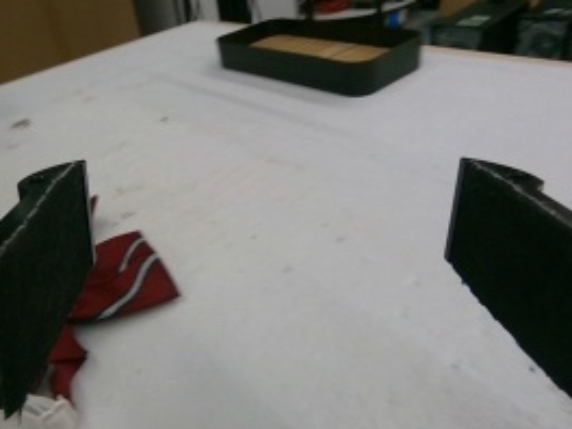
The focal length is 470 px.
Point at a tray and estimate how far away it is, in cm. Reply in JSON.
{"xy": [308, 61], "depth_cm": 41.1}
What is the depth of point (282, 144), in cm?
33.7
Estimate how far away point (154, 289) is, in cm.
22.0
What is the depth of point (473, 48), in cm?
147.6
